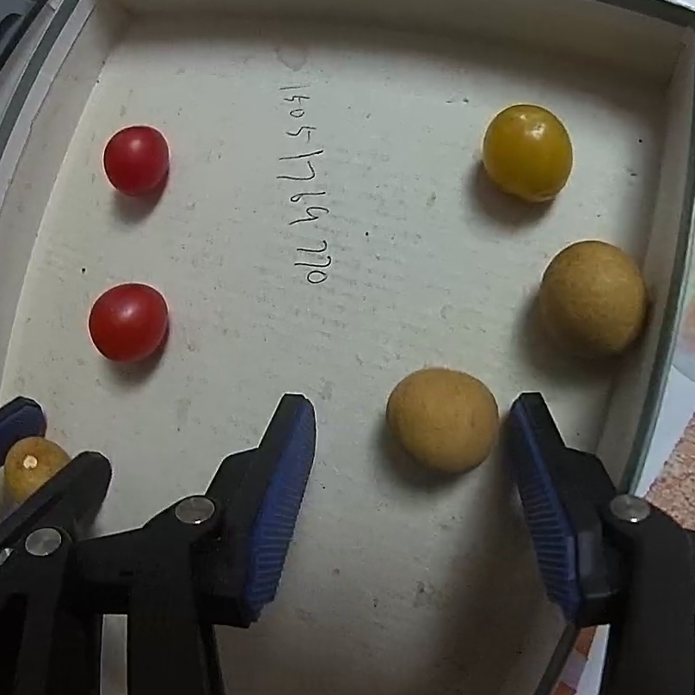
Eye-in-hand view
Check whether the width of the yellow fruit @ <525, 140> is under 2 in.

yes

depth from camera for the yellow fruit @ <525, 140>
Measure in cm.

about 12.1 cm

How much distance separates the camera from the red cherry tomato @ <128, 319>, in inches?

about 5.2 in

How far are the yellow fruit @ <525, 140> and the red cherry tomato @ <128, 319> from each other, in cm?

about 11.4 cm

